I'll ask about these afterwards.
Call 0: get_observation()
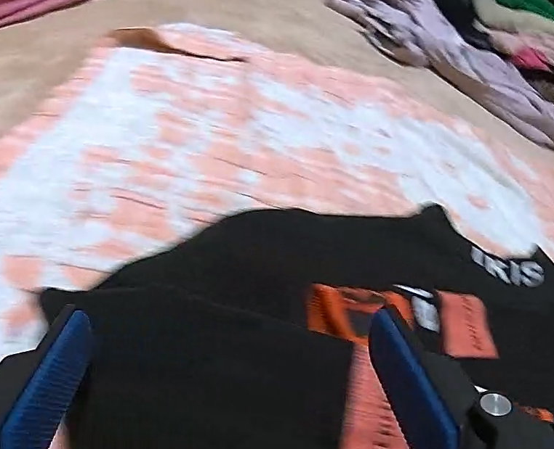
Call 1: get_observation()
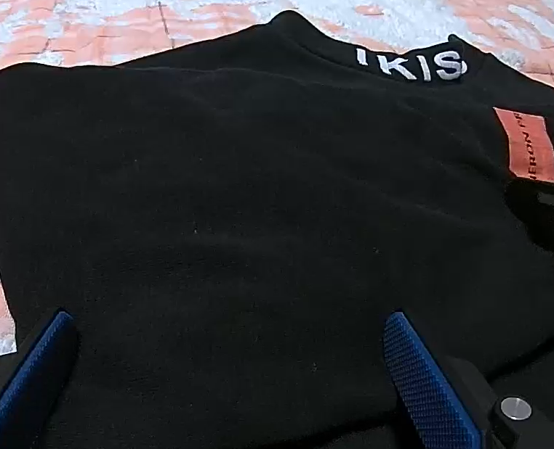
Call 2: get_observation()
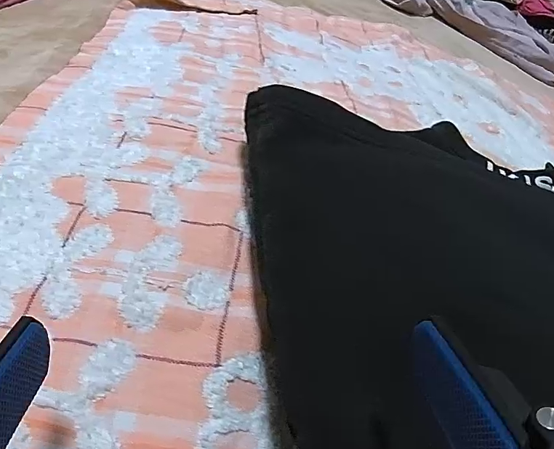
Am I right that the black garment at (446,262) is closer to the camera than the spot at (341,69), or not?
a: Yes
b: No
a
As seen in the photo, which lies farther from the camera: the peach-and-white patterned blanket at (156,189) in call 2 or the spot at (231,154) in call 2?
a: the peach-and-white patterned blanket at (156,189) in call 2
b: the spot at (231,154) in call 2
b
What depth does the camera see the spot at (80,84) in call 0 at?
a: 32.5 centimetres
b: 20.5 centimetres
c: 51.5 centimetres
a
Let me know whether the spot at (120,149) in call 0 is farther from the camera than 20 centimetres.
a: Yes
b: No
a
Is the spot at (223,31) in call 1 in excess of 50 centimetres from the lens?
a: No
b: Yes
a
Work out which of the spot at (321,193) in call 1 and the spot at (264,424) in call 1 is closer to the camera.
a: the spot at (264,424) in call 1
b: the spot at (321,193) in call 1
a
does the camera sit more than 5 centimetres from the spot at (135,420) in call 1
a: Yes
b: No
a
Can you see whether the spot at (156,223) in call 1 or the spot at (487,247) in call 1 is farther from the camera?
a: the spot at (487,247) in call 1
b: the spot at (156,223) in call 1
a
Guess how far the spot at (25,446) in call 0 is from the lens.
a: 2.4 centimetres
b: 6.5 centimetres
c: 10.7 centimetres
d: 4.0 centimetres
b
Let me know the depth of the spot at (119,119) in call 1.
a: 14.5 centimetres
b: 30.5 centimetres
a
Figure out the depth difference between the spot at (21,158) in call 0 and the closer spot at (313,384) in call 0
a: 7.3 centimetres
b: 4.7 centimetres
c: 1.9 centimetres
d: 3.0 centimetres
a
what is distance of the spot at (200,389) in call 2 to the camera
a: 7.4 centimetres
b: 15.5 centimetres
b
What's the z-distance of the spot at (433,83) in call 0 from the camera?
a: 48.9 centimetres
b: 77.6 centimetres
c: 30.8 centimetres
b
